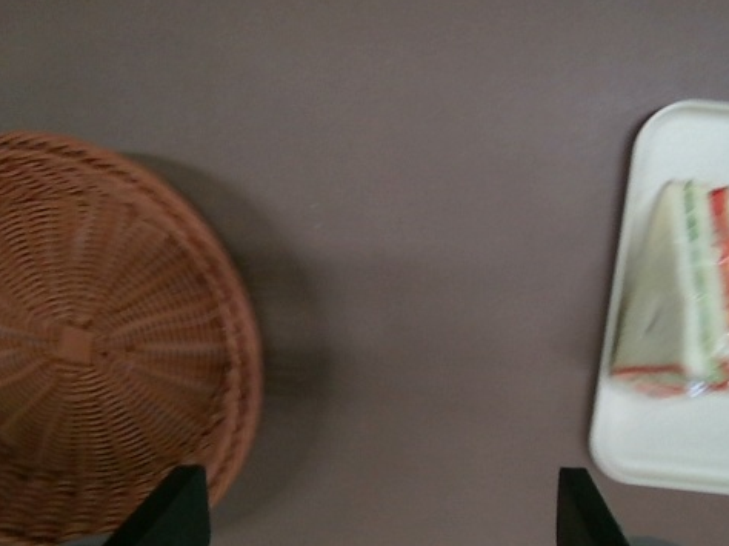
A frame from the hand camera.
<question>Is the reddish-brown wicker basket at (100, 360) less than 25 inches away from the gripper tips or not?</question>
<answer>yes</answer>
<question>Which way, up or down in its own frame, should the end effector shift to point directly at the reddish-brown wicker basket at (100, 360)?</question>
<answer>down</answer>
